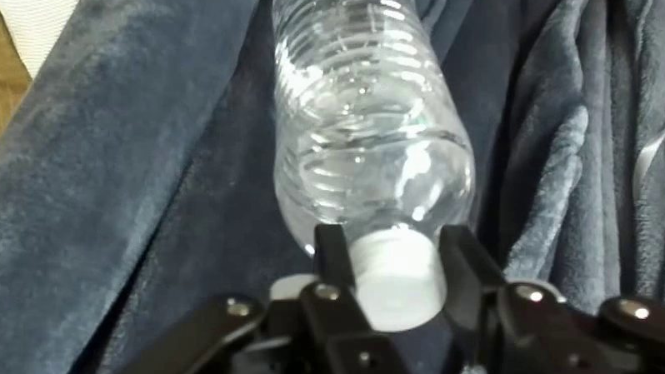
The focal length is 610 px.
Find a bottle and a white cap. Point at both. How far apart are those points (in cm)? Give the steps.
Bottle: at (376, 156), depth: about 17.6 cm
White cap: at (394, 256), depth: about 15.6 cm
Offset across the image: about 2.7 cm
Depth offset = 17.6 - 15.6 = 2.0 cm
Straight-line distance = sqrt(offset across the image^2 + depth offset^2) = sqrt(2.7^2 + 2.0^2) = 3.4 cm
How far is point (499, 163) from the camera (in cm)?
36.9
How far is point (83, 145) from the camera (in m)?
0.193
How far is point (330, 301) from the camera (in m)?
0.124
